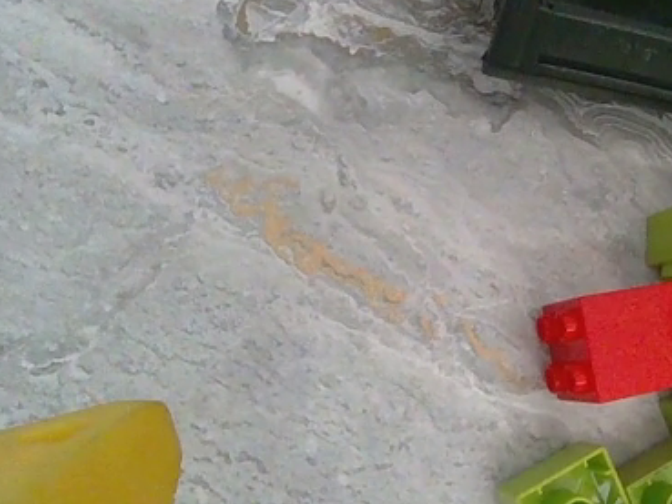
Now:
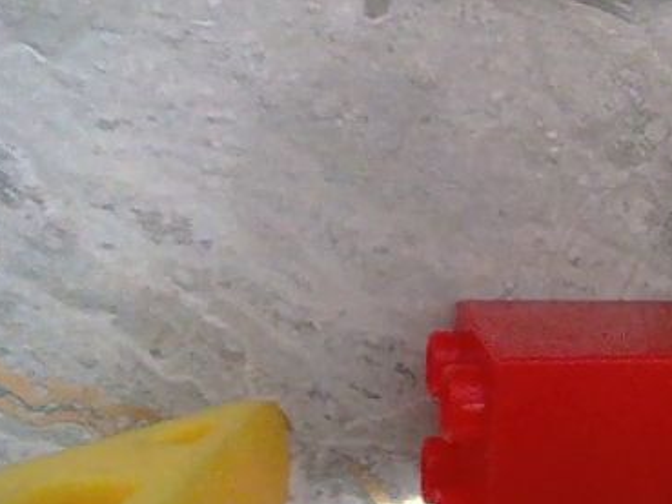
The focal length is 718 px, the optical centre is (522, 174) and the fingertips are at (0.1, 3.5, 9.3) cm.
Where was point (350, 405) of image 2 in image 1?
[469, 299]
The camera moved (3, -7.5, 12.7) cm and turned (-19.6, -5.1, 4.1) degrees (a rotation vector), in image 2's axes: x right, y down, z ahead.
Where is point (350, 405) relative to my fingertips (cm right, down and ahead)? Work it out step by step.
Match in image 1: (469, 299)
Lens distortion: small
Corrected for the turn = (469, 299) rotated by (19.6, 5.1, -4.1) degrees = (534, 52)
Parallax in y = 52 - 405 = -353 px
Pixels from centre = 52 - 174 = -122 px
Depth = (focal length × move down - pixels from centre × move ahead) / parallax = (718 × (-7.5) - (-122) × 12.7) / (-353) = (-5385 - (-1549.4)) / (-353) = -3835.6 / (-353) = 10.9 cm
Right of the camera = (x - centre x) × depth / focal length = (350 - 522) × 10.9 / 718 = -2.6 cm
Down from the camera = (y - centre y) × depth / focal length = (405 - 174) × 10.9 / 718 = 3.5 cm
From the fingertips = (right, down, depth) - fingertips = (-2.6, 3.5, 10.9) - (0.1, 3.5, 9.3) = (-2.7, 0.0, 1.6) cm
Between the fingers? maybe
